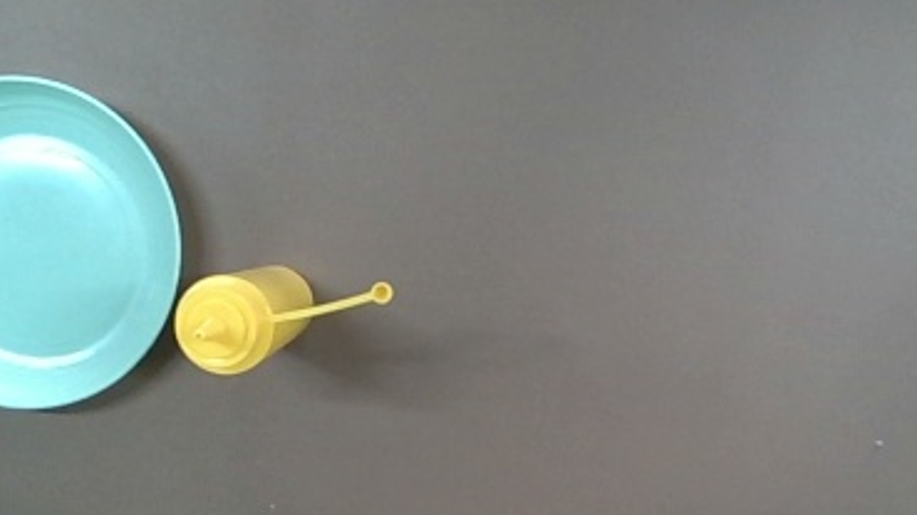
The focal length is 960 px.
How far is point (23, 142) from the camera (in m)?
0.583
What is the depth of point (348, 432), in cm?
60.3
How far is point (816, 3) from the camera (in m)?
0.558
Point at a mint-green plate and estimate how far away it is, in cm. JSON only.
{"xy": [21, 241], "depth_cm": 59.2}
